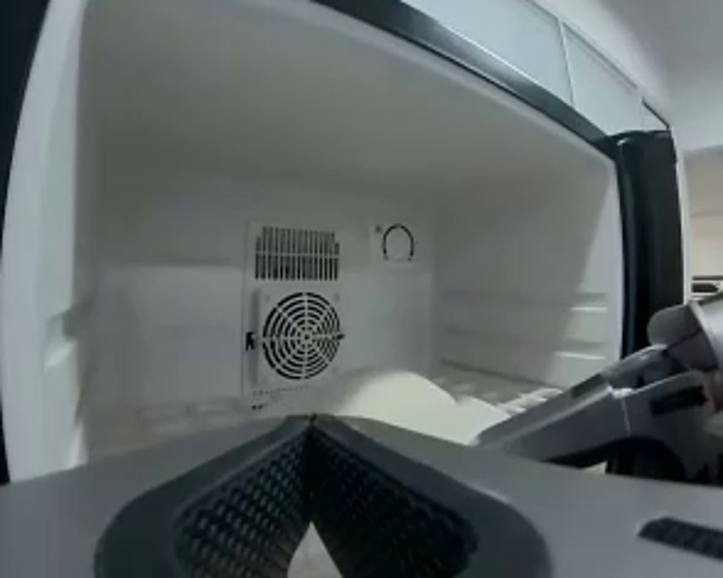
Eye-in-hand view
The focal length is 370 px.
Where along the depth axis is the point at [254, 1], counting from the camera in mm? Tell me briefly. -> Roughly 92 mm.
farther from camera: the point at [323, 242] than the point at [202, 552]? -> Yes
Depth estimate for the point at [306, 168], please. I need it in mm. Tell me briefly. -> 265 mm, roughly.
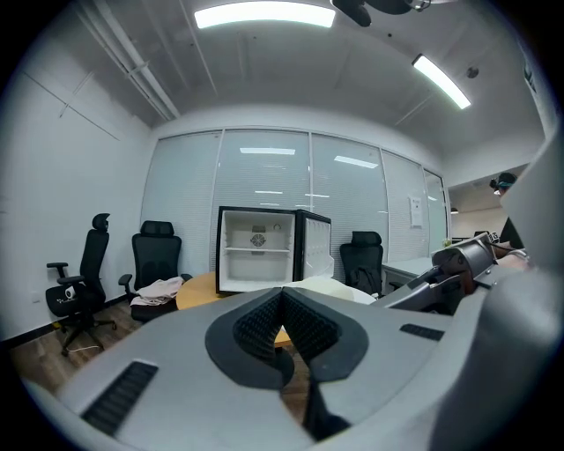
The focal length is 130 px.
Where along the depth axis is the point at [180, 118], counting from the camera in mm? Tell me briefly. -> Roughly 1365 mm.
Depth estimate for the point at [398, 179], please. I need it in mm. Tell me briefly. -> 1543 mm, roughly.
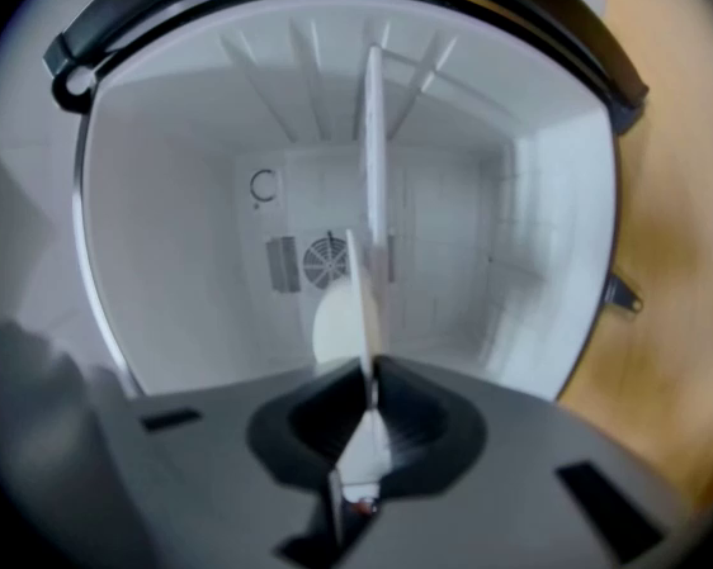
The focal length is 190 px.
Where along the depth axis is the point at [331, 193], counting from the camera in mm? Tell me briefly. -> Roughly 245 mm.
Depth estimate for the point at [497, 341], please. I need it in mm. Tell me briefly. -> 250 mm, roughly.
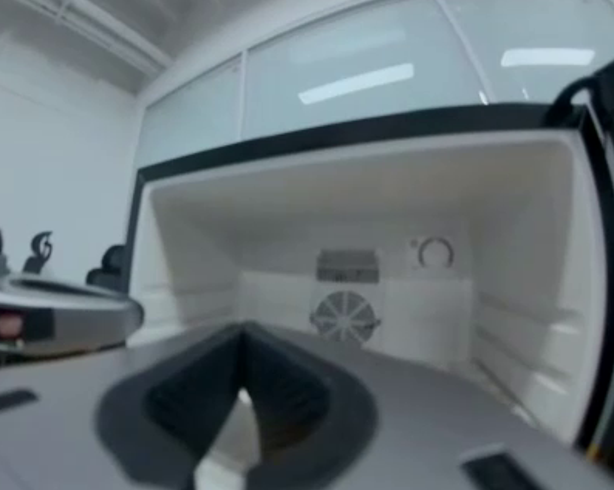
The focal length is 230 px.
Where along the depth axis is the point at [47, 119], counting from the camera in mm? Tell me briefly. -> Roughly 782 mm.
Depth estimate for the point at [410, 64], please. I need it in mm. Tell me briefly. -> 777 mm, roughly.
